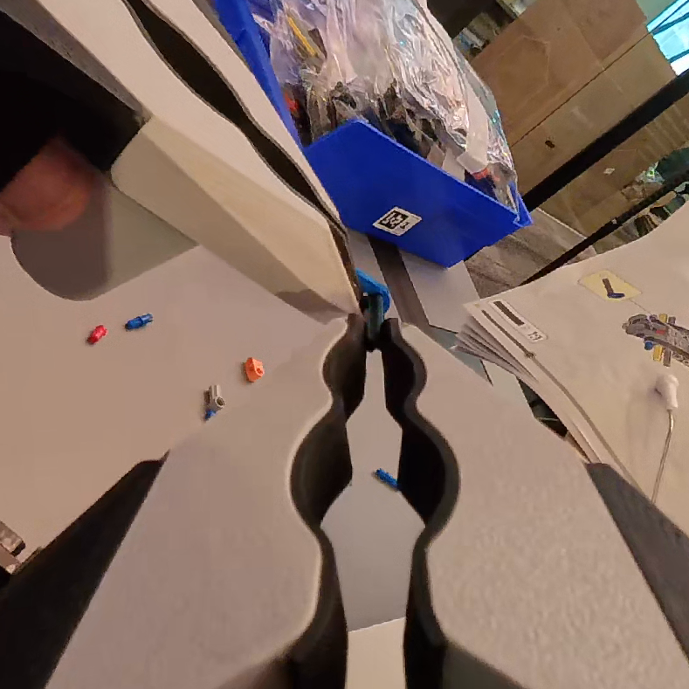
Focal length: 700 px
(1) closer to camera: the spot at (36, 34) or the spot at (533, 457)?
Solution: The spot at (533, 457).
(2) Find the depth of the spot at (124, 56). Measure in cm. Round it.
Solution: 13 cm.
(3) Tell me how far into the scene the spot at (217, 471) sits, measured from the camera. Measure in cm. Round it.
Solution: 9 cm.
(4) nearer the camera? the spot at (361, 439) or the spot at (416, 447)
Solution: The spot at (416, 447).
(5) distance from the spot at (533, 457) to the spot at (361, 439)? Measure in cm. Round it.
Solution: 41 cm.
